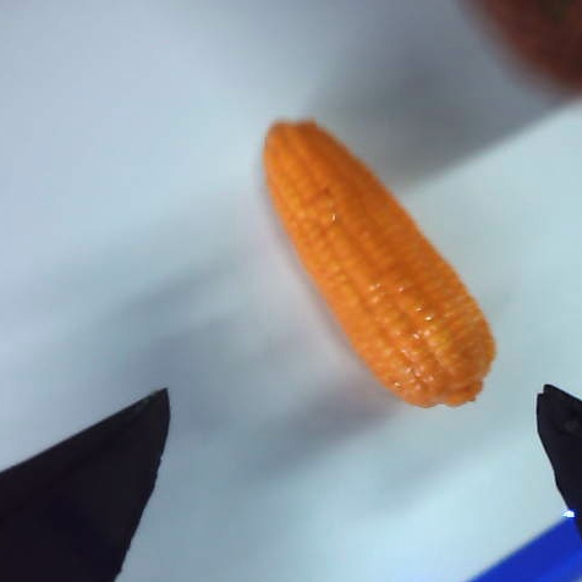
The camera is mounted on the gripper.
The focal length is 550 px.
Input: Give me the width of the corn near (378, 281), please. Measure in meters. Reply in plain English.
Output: Measured across, the corn near (378, 281) comes to 0.046 m.
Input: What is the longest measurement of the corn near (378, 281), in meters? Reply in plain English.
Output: The span of the corn near (378, 281) along its longest direction is 0.134 m.
